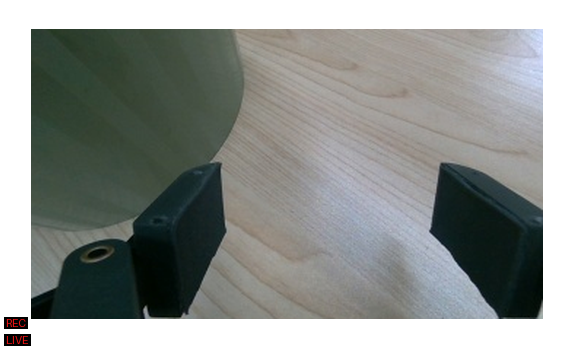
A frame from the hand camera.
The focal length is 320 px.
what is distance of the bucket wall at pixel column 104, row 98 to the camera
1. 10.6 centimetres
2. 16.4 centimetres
1. 10.6 centimetres
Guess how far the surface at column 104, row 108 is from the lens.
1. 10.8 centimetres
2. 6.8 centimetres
1. 10.8 centimetres
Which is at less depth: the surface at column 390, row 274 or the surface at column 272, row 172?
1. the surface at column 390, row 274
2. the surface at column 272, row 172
1. the surface at column 390, row 274
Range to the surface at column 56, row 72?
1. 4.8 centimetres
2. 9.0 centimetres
2. 9.0 centimetres
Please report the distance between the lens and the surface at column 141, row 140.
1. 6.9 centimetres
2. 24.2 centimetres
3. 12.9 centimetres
3. 12.9 centimetres
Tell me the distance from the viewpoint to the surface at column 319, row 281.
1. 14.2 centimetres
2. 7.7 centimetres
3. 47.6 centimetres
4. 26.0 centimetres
1. 14.2 centimetres
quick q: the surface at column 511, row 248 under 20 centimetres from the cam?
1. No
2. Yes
2. Yes
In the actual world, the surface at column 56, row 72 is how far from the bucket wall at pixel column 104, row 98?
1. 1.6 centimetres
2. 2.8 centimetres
1. 1.6 centimetres
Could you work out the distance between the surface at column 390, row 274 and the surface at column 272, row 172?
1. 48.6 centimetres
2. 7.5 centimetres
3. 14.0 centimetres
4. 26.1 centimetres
2. 7.5 centimetres
